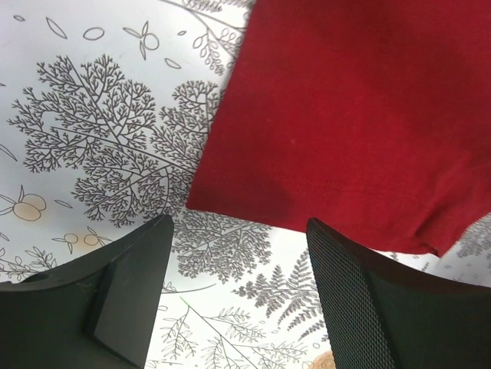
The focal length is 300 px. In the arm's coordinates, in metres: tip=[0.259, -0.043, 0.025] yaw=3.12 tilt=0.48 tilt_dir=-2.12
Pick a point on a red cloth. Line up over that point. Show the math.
Red cloth: pixel (351, 123)
Spot straight below the gripper: (232, 213)
Offset right in the picture ~ 0.059 m
Offset up in the picture ~ 0.045 m
Picture right, in the arm's axes = (cos(yaw), sin(yaw)) = (cos(3.12), sin(3.12)) = (-1.000, 0.022)
Picture up, in the arm's axes = (-sin(yaw), cos(yaw)) = (-0.022, -1.000)
Move = offset right * picture right + offset up * picture up = 0.059 * (-1.000, 0.022) + 0.045 * (-0.022, -1.000) = (-0.060, -0.044) m
Goal = tip + move = (0.259, -0.043) + (-0.060, -0.044) = (0.199, -0.087) m
Length of the move = sqrt((-0.060)**2 + (-0.044)**2) = 0.074 m
Lined up before moving (within 0.02 m)? 0.074 >= 0.02, so no
